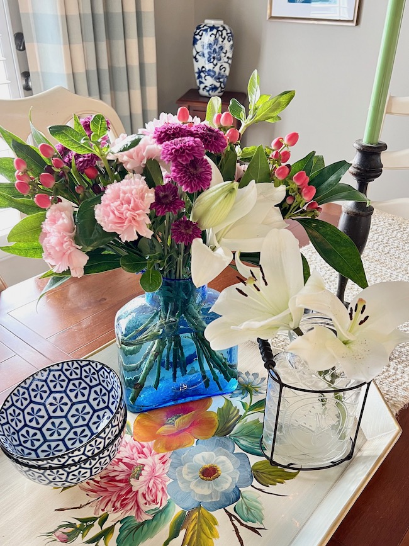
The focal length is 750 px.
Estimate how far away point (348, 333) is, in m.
0.771
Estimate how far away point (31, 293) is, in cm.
125.4
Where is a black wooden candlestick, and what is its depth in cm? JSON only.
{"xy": [359, 209], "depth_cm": 101.9}
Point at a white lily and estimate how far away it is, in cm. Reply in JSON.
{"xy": [263, 295], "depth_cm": 81.4}
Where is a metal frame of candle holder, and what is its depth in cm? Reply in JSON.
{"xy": [282, 385], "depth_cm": 84.1}
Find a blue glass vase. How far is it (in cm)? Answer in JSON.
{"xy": [170, 347], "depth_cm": 96.1}
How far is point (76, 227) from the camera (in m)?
0.819
